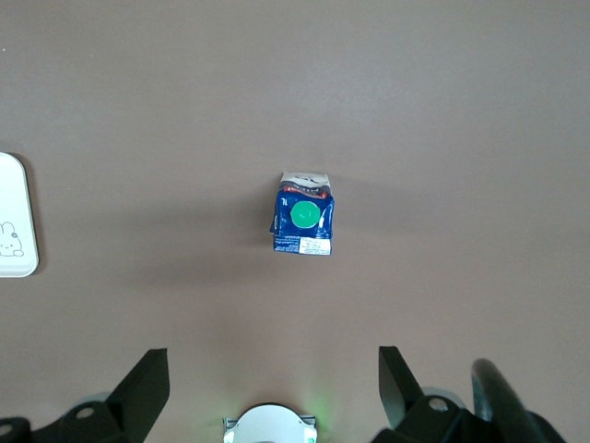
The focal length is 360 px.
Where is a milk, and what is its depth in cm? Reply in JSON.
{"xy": [304, 224], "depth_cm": 42.3}
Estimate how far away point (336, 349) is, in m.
0.690
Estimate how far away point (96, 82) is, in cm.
57.6
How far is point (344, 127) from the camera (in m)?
0.597
